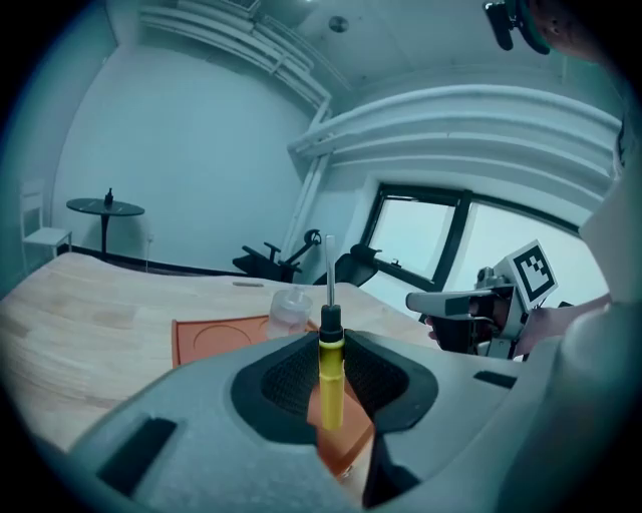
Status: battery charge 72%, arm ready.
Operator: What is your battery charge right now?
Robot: My battery charge is 72%.
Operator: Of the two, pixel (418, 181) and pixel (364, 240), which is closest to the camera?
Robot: Pixel (418, 181).
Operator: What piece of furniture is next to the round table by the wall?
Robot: A white chair
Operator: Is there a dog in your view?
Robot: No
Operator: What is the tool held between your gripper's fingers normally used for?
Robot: Turning screws
